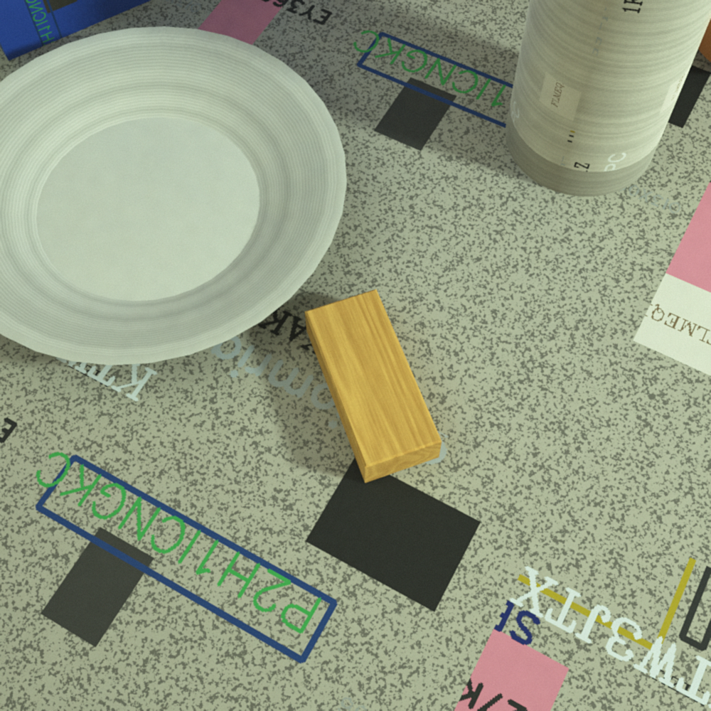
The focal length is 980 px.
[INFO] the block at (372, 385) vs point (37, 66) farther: point (37, 66)
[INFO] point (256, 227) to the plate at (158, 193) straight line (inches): 1.6
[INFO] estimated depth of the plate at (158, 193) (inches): 14.2
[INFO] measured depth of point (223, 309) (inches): 12.9
